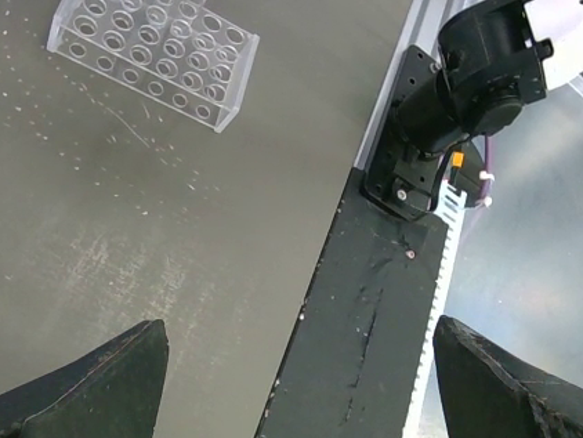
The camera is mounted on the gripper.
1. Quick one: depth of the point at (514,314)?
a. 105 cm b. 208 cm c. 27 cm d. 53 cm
d. 53 cm
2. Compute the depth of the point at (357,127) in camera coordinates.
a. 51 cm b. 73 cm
a. 51 cm
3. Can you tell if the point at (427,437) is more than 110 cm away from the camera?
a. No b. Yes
a. No
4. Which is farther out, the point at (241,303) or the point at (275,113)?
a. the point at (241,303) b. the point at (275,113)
b. the point at (275,113)
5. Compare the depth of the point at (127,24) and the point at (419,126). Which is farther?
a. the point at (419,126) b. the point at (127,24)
a. the point at (419,126)
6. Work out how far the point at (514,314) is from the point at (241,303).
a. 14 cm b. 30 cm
b. 30 cm
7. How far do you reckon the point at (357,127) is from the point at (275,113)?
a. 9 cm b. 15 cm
a. 9 cm
